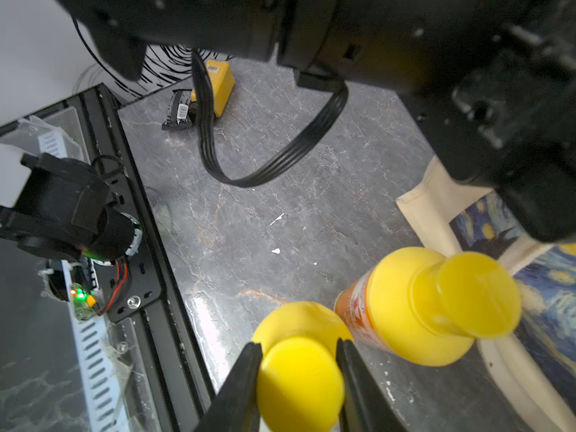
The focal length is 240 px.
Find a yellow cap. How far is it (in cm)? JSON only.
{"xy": [476, 287], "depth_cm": 8.3}
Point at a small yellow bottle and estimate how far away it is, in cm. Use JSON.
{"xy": [428, 302], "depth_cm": 9.2}
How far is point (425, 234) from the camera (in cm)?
32.9
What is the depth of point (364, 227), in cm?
34.3
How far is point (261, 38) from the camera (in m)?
0.064
